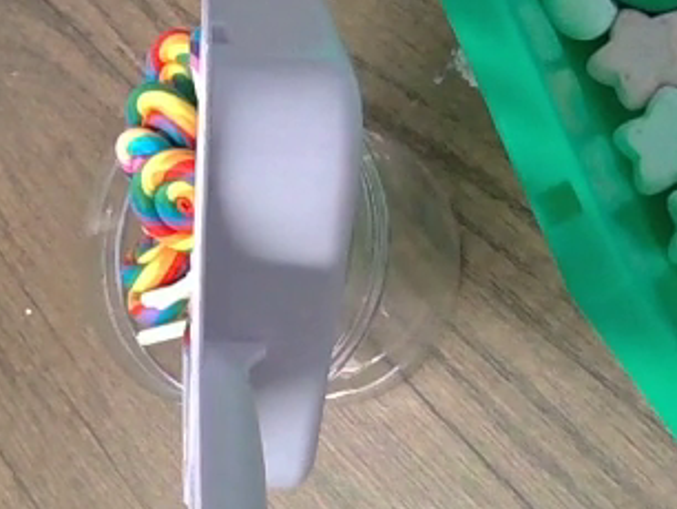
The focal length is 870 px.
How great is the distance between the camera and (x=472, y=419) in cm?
23.8

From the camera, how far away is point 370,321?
0.254 meters

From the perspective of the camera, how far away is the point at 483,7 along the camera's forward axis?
16.5 cm

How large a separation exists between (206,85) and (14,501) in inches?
9.82

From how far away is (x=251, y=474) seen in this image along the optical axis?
0.098m

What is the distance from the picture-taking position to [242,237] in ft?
0.398

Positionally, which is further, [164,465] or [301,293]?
[164,465]

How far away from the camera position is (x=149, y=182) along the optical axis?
7.36 inches

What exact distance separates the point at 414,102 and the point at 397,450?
0.099 meters

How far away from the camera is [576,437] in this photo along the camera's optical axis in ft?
0.741

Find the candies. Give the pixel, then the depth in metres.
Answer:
(158, 178), 0.186 metres

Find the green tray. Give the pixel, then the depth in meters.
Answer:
[563, 200], 0.155 meters

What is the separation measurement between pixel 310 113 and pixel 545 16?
0.386 feet

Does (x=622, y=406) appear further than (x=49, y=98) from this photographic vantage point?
No

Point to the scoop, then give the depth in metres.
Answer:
[271, 200], 0.121 metres

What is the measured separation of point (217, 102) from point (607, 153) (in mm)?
122

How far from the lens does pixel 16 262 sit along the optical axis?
1.052 ft

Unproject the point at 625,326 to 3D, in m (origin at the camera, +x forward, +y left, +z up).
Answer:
(0.156, -0.049, -0.013)

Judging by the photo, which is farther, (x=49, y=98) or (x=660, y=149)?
(x=49, y=98)

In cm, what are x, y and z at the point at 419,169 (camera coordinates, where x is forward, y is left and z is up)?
(25.2, -2.2, 2.4)
